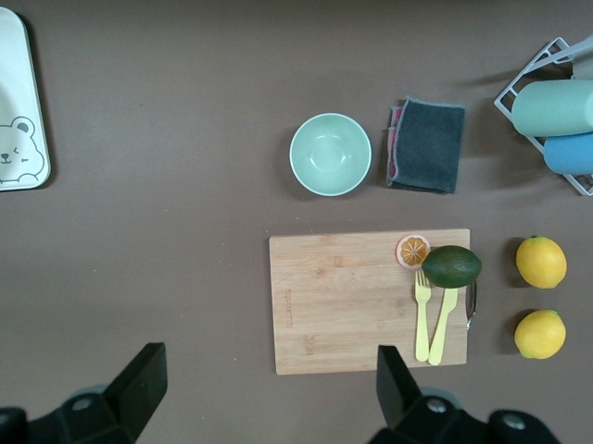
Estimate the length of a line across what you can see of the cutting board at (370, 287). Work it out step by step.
Physical size ≈ 23.7 cm
Endpoints: (369, 233), (374, 369)
Size in pixels = √((374 − 369)² + (369 − 233)²) = 136 px
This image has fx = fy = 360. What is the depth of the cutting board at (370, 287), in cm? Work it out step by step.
Distance = focal length × physical size / size in pixels = 360 × 23.7 / 136 = 62.7 cm
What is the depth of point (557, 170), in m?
0.530
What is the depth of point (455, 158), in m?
0.571
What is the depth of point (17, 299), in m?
0.594
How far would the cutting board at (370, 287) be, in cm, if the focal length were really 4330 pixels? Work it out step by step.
Distance = focal length × physical size / size in pixels = 4330 × 23.7 / 136 = 754.6 cm
